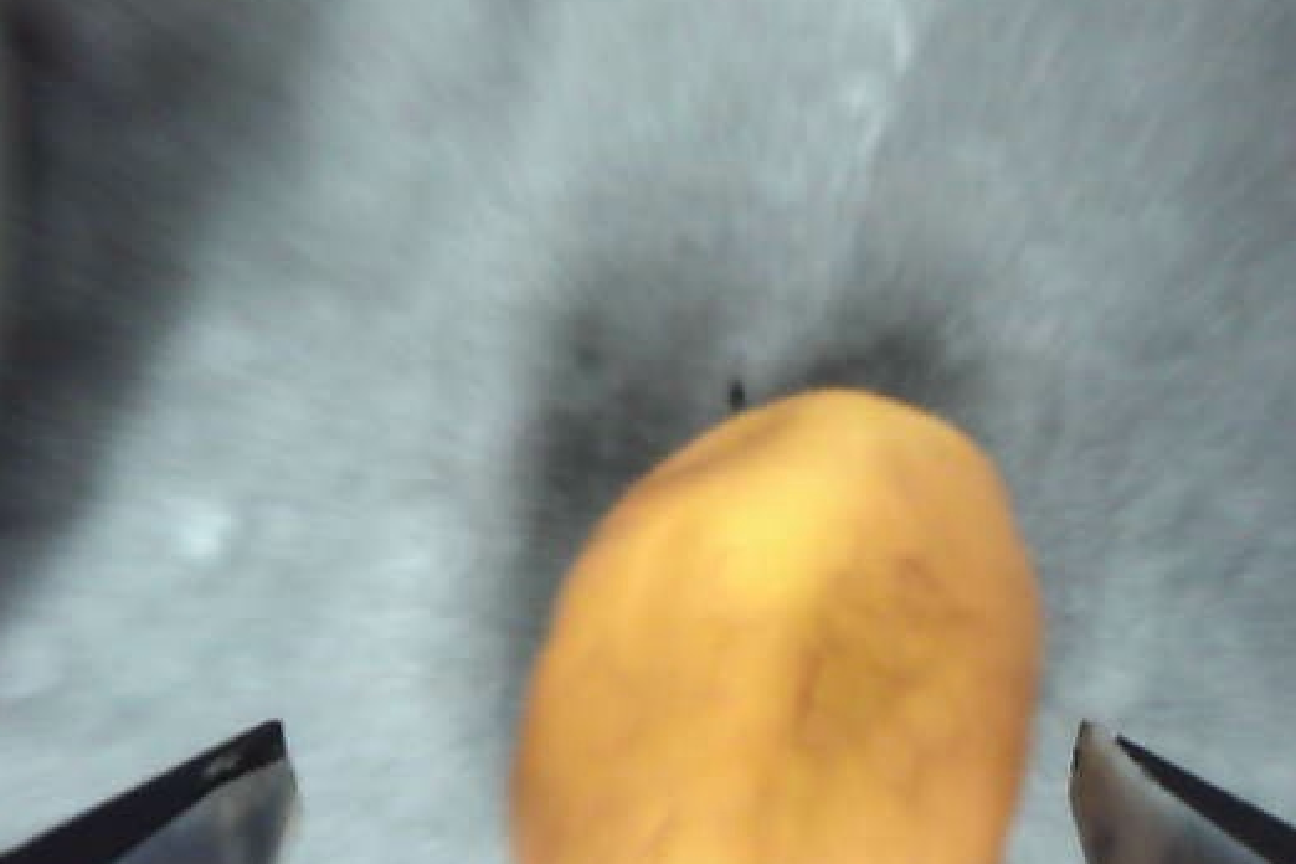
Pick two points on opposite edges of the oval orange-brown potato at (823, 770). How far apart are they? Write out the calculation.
Physical size ≈ 5.5 cm
Edge pixels: (521, 726), (1015, 799)
Size in pixels = √((1015 - 521)² + (799 - 726)²) = 499 px
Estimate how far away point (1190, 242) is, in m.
0.165
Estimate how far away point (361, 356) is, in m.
0.180
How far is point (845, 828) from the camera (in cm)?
10.9
